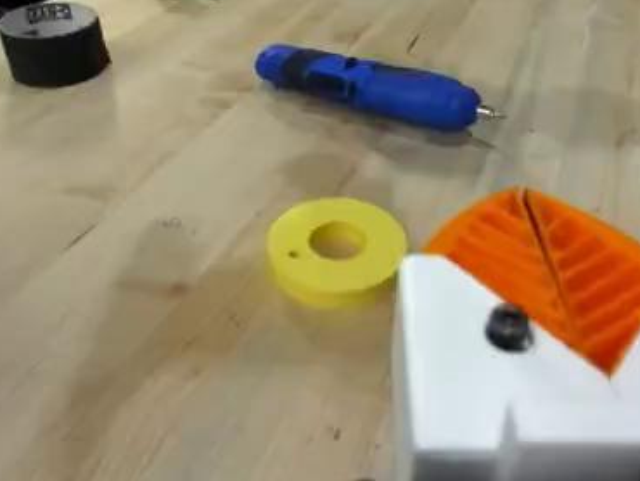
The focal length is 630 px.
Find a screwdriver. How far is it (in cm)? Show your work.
Pixel: (407, 94)
Opposite edges: (256, 60), (501, 116)
Apparent size = sqrt((501 - 256)^2 + (116 - 60)^2) = 251 px
Real size: about 22.8 cm
Depth = focal length * real size / apparent size = 630 * 22.8 / 251 = 57.2 cm
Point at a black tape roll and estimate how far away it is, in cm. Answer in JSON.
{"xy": [54, 44], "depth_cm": 55.5}
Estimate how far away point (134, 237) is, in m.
0.416
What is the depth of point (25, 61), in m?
0.558
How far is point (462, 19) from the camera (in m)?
0.757
